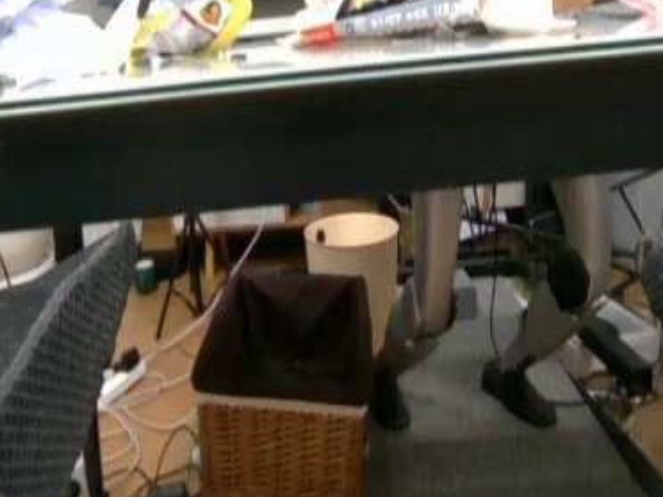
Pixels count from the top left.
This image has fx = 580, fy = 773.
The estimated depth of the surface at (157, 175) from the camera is 25 centimetres.
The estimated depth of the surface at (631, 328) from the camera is 168 centimetres.
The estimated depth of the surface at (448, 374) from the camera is 147 centimetres.
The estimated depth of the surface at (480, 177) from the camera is 26 centimetres.
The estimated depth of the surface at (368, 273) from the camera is 143 centimetres.
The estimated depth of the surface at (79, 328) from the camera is 8 centimetres.
